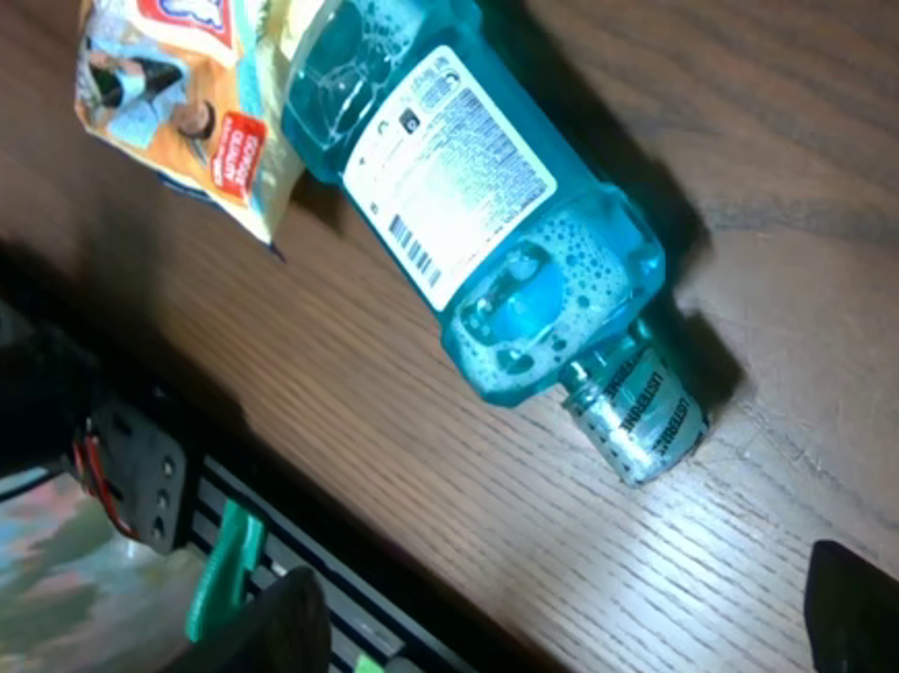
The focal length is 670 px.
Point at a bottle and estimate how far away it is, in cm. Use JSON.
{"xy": [523, 246], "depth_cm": 18.5}
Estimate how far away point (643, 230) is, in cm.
19.0
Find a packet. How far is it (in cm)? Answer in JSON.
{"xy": [184, 60], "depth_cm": 24.7}
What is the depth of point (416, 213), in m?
0.20
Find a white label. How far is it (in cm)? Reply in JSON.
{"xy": [445, 178], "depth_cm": 19.4}
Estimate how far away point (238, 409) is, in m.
0.32
